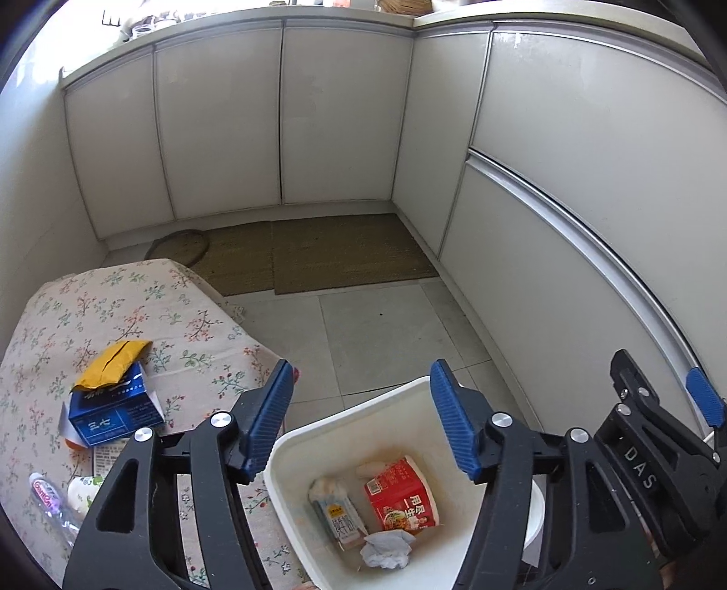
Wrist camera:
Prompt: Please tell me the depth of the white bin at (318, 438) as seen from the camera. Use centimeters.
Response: Depth: 24.3 centimeters.

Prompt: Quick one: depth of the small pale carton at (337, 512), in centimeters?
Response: That's 34.3 centimeters.

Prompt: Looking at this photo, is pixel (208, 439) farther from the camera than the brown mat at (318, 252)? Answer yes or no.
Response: no

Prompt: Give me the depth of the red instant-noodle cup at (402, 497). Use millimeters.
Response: It's 325 millimeters away.

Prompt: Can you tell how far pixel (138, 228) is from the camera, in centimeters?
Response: It's 76.4 centimeters away.

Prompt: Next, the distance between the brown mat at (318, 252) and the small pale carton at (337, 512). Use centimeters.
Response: My estimate is 70.9 centimeters.

